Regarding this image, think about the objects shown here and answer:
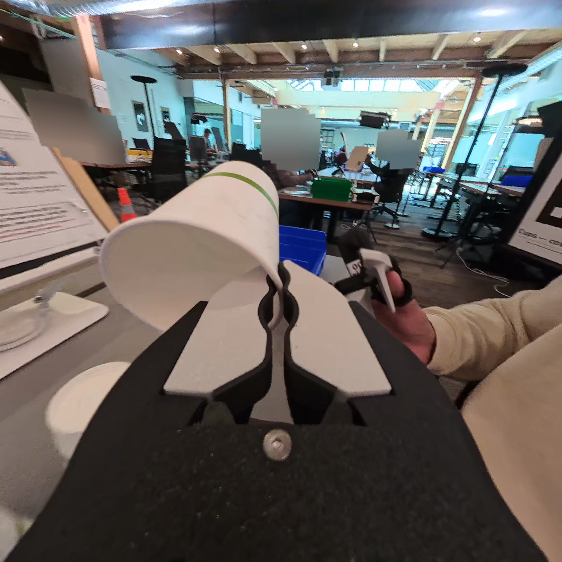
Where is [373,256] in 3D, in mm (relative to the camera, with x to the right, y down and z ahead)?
(82, -21, 209)

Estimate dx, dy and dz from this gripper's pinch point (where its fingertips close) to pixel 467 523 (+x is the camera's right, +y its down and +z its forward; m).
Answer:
(0.032, 0.050, -0.104)

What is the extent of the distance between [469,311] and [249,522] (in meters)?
0.473

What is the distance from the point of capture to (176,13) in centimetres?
366.4

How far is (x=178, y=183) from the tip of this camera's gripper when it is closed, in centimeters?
334.6

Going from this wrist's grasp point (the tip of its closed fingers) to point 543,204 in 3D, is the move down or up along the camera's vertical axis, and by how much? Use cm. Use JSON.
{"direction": "up", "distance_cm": 15.8}

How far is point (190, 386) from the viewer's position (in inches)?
2.52

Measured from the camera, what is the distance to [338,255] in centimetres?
265.4

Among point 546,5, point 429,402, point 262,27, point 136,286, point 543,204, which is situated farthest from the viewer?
point 262,27

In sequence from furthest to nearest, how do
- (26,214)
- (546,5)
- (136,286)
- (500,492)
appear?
(546,5) → (26,214) → (500,492) → (136,286)

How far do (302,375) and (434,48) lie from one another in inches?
288.18

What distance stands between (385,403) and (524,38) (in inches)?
286.56

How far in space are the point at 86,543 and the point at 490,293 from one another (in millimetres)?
2828

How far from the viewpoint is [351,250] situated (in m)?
0.345

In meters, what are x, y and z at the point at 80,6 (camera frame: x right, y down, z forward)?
(-3.008, -4.107, 3.529)

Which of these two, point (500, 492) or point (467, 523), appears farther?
point (500, 492)

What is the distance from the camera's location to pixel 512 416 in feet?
0.951

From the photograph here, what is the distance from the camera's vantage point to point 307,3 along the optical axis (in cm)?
310.1

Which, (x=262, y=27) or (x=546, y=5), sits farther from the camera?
(x=262, y=27)

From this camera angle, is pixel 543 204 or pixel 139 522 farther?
pixel 543 204

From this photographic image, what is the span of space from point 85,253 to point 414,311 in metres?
0.470

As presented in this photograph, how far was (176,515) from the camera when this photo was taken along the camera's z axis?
40 millimetres

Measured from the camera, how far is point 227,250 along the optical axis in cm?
14.2

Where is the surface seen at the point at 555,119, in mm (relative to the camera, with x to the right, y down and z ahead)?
(1874, -1106, 1612)

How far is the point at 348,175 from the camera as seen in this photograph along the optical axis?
2.807 metres

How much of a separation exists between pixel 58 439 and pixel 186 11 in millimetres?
5617

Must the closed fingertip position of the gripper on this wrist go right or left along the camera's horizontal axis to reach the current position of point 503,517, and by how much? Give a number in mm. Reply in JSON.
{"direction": "right", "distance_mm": 42}
